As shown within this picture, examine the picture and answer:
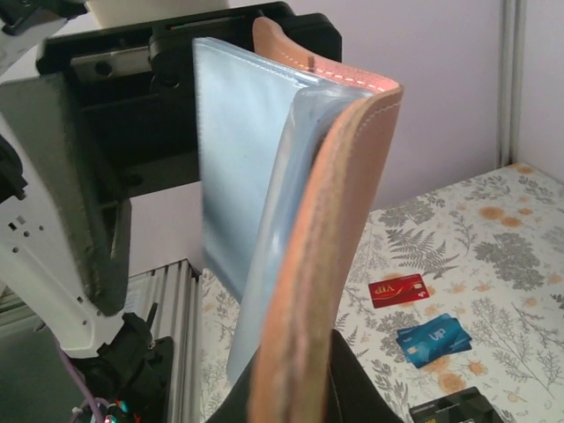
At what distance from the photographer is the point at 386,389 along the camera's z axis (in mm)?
461

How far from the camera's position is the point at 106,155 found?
0.501 feet

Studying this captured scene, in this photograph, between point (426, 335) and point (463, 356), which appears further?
point (426, 335)

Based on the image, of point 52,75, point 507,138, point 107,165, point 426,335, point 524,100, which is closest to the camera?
point 52,75

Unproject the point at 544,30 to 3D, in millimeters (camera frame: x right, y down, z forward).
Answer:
(441, -305, 612)

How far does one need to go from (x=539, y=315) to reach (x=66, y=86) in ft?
1.875

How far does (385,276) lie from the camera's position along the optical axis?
617 mm

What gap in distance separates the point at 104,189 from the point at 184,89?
4.8cm

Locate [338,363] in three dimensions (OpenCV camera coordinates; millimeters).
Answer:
(11, 29, 71)

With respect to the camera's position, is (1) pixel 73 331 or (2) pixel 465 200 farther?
(2) pixel 465 200

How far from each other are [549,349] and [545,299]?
3.24 inches

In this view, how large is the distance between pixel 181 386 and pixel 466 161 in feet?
2.292

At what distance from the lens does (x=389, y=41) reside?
2.141 feet

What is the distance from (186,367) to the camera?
0.586 metres

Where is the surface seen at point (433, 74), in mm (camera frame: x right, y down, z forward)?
(282, -256, 693)

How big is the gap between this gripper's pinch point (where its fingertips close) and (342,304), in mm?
520

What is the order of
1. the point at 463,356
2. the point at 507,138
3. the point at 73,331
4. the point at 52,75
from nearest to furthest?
the point at 52,75 < the point at 73,331 < the point at 463,356 < the point at 507,138

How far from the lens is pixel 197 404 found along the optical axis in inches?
20.76

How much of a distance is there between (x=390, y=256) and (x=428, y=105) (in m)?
0.307

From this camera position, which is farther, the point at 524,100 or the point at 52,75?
the point at 524,100

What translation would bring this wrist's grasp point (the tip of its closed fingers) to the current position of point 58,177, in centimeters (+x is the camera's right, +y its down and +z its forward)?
(-7.3, -4.5, 2.1)

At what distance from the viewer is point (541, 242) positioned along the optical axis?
0.579 meters

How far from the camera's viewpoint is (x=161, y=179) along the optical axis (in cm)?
17.4

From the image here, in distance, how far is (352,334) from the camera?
544 mm

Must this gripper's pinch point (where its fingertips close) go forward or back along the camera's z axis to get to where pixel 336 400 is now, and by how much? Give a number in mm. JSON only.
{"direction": "back", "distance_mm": 34}

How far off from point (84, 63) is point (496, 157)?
86.1 cm

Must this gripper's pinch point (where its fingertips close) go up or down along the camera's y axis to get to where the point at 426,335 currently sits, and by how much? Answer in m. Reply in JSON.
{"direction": "down", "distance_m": 0.135}
